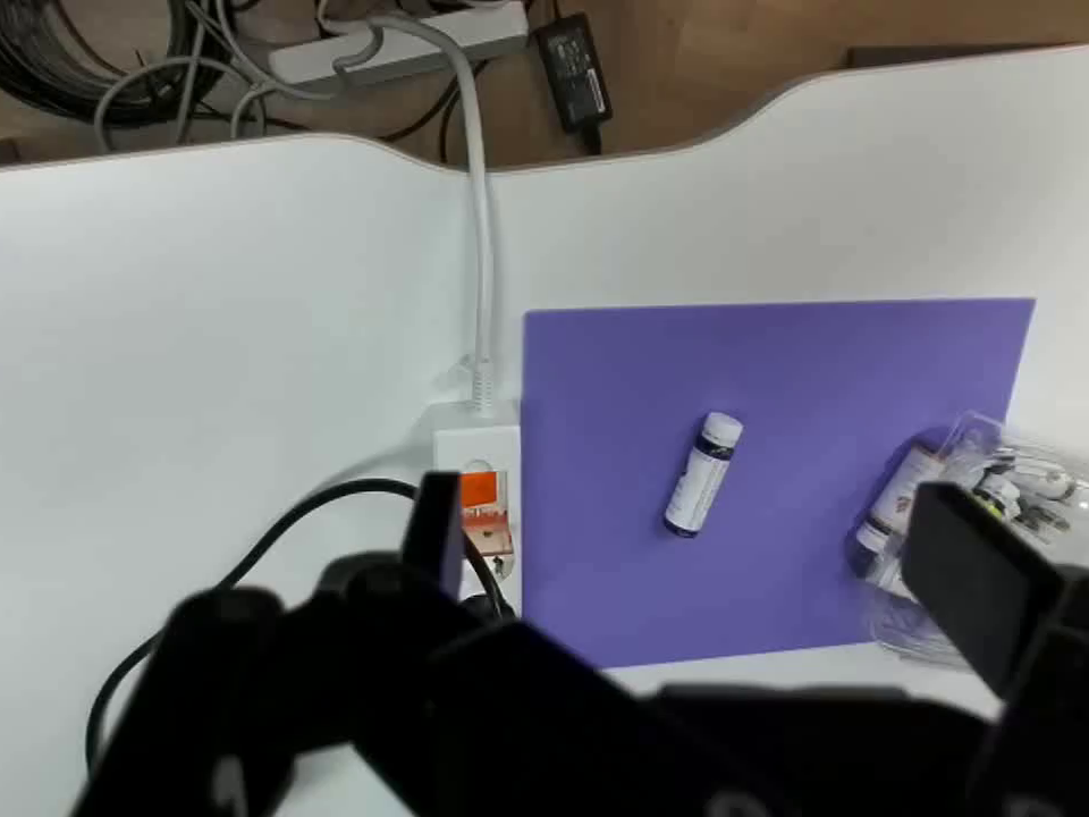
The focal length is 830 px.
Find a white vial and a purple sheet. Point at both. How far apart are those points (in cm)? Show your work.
White vial: pixel (703, 476), depth ≈ 50.3 cm
Purple sheet: pixel (778, 375), depth ≈ 51.3 cm
Difference in the image plane ≈ 7.8 cm
Depth difference = 51.3 − 50.3 = 1.0 cm
Total distance = √(difference in the image plane² + depth difference²) = √(7.8² + 1.0²) = 7.9 cm
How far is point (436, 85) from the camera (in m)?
1.200
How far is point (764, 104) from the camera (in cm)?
45.3
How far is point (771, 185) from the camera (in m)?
0.466
